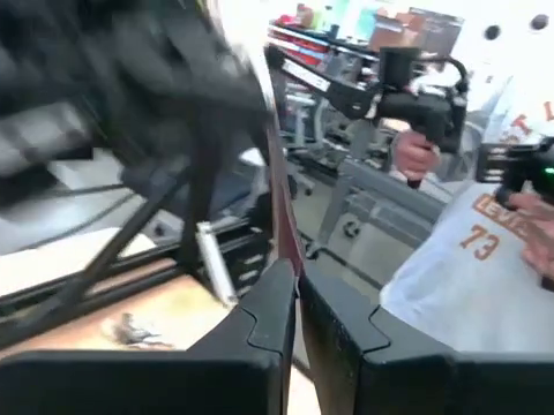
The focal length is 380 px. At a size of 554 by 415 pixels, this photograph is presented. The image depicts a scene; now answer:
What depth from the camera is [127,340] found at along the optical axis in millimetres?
496

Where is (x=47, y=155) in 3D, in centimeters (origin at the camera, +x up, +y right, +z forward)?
(2.3, -10.0, 15.8)

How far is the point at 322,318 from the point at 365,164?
204.5cm

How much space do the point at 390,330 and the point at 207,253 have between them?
57.8cm

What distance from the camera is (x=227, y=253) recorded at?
2.323 feet

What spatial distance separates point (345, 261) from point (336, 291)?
237.3 centimetres

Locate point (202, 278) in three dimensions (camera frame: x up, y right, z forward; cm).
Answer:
(-12.5, -13.2, 65.3)

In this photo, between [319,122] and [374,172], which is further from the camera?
[319,122]

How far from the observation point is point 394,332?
64mm

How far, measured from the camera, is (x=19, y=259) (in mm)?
565

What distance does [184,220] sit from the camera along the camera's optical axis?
0.609 m

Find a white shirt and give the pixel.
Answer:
[479, 249]

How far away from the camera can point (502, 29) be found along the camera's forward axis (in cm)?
233.9

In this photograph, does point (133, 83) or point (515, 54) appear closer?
point (133, 83)

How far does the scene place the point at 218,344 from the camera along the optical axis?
59mm

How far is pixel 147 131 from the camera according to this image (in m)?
0.179

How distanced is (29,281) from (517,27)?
2.775 m

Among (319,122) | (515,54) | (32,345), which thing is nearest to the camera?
(32,345)
